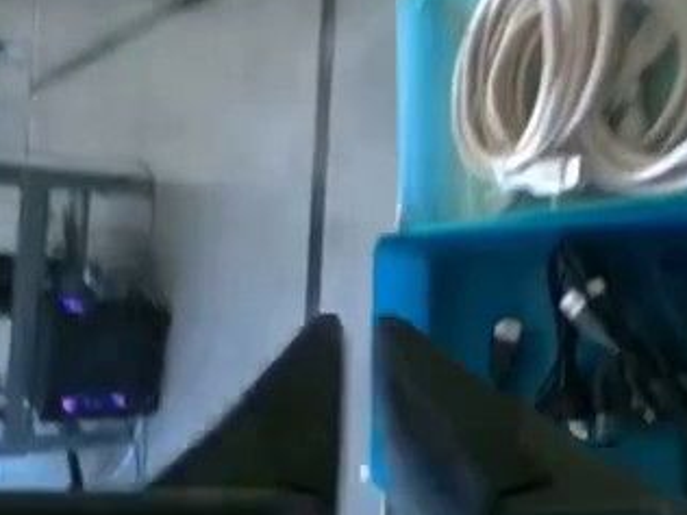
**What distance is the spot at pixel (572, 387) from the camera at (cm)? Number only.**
44.8

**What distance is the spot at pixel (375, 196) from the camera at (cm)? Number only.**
195.1

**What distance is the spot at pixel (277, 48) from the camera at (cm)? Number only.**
238.0

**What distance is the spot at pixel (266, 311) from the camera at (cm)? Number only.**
234.3

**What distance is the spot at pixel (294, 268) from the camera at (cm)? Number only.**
223.3

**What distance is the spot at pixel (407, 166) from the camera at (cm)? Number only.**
51.5

